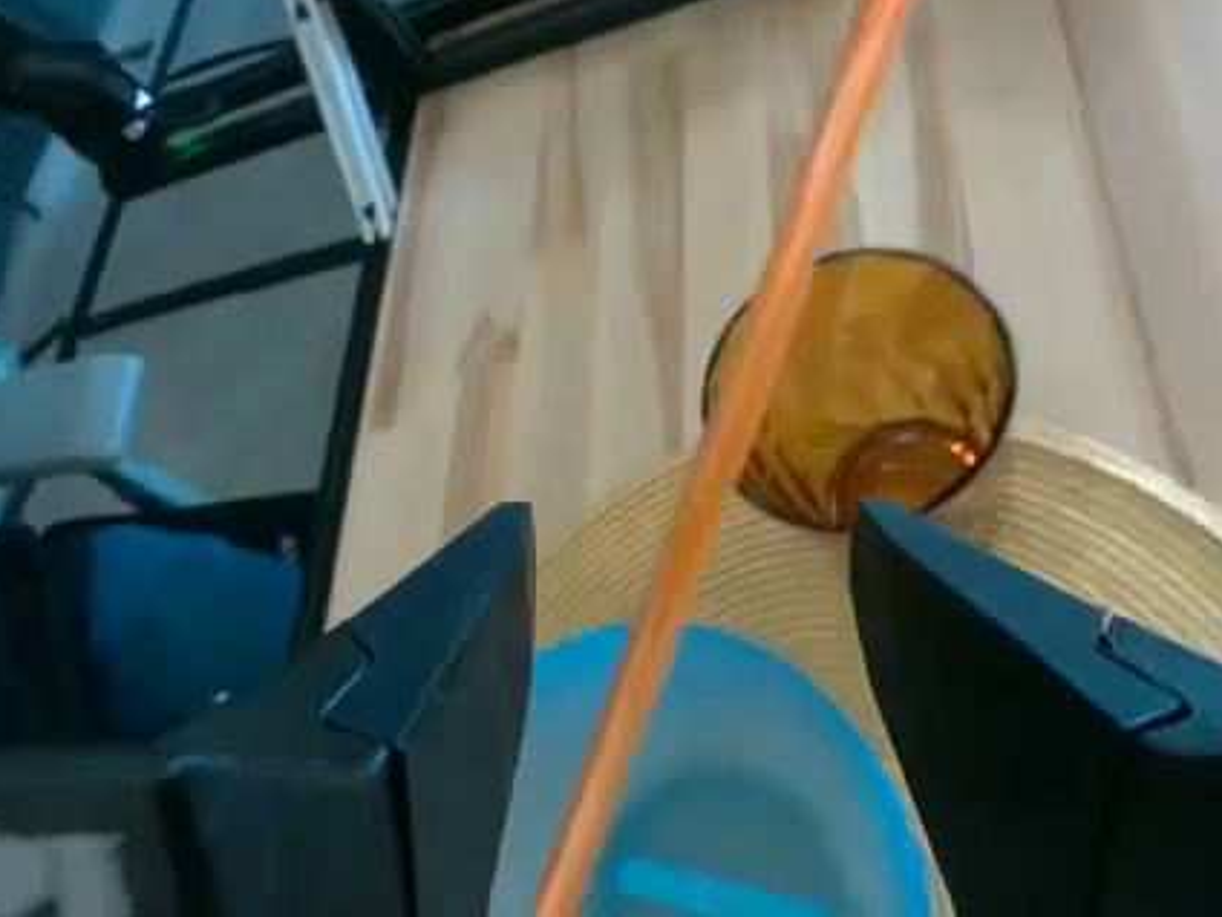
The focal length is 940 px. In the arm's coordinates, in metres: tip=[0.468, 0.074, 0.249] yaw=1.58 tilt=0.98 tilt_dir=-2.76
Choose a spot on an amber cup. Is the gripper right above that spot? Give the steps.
Amber cup: pixel (860, 422)
Where the gripper would land: (1024, 792)
Offset right in the picture ≈ -0.028 m
Offset up in the picture ≈ 0.124 m
Picture right, in the arm's axes = (cos(yaw), sin(yaw)) = (cos(1.58), sin(1.58)) = (-0.009, 1.000)
Picture up, in the arm's axes = (-sin(yaw), cos(yaw)) = (-1.000, -0.009)
Move = offset right * picture right + offset up * picture up = -0.028 * (-0.009, 1.000) + 0.124 * (-1.000, -0.009) = (-0.124, -0.029) m
Goal = tip + move = (0.468, 0.074) + (-0.124, -0.029) = (0.344, 0.045) m
Distance to move = sqrt((-0.124)^2 + (-0.029)^2) = 0.127 m
Lined up (within 0.02 m)? 0.127 >= 0.02, so no
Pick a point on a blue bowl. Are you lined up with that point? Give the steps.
Blue bowl: pixel (704, 788)
Where the gripper would land: (1024, 792)
Offset right in the picture ≈ -0.109 m
Offset up in the picture ≈ 0.007 m
Picture right, in the arm's axes = (cos(yaw), sin(yaw)) = (cos(1.58), sin(1.58)) = (-0.009, 1.000)
Picture up, in the arm's axes = (-sin(yaw), cos(yaw)) = (-1.000, -0.009)
Move = offset right * picture right + offset up * picture up = -0.109 * (-0.009, 1.000) + 0.007 * (-1.000, -0.009) = (-0.006, -0.109) m
Goal = tip + move = (0.468, 0.074) + (-0.006, -0.109) = (0.462, -0.035) m
Distance to move = sqrt((-0.006)^2 + (-0.109)^2) = 0.109 m
Lined up (within 0.02 m)? 0.109 >= 0.02, so no
